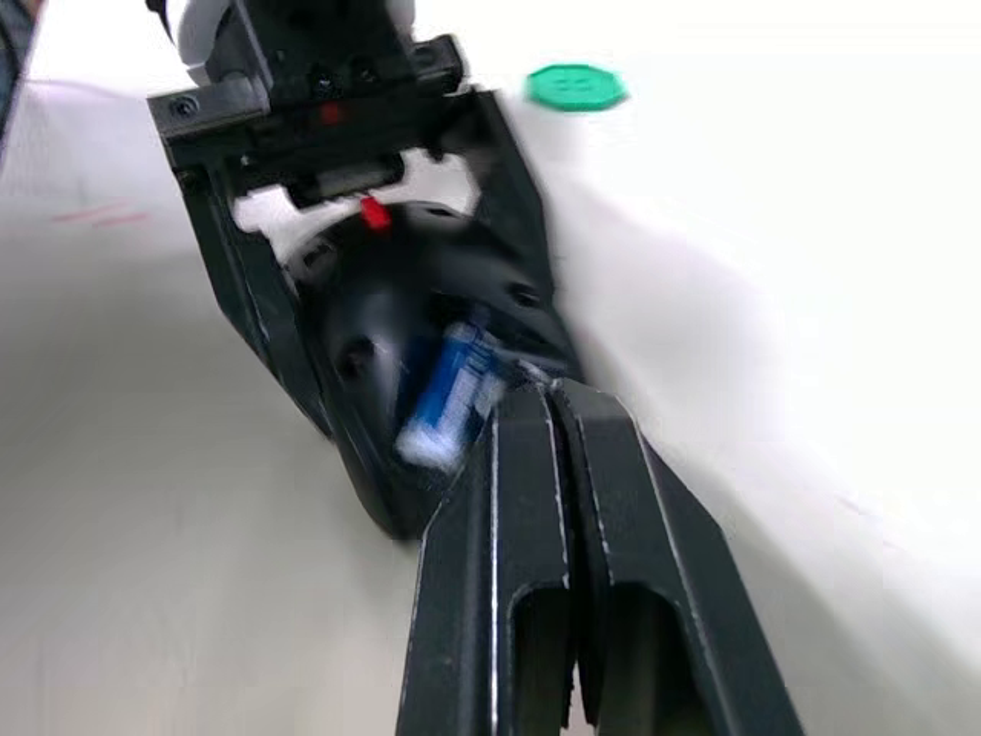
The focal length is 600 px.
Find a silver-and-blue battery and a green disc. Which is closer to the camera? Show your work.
Silver-and-blue battery: at (462, 394), depth ≈ 13.1 cm
Green disc: at (574, 88), depth ≈ 28.8 cm
Depths: 13.1 < 28.8
Closer to the camera: silver-and-blue battery
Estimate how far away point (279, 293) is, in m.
0.14
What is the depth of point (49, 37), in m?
0.34
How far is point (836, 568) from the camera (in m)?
0.12
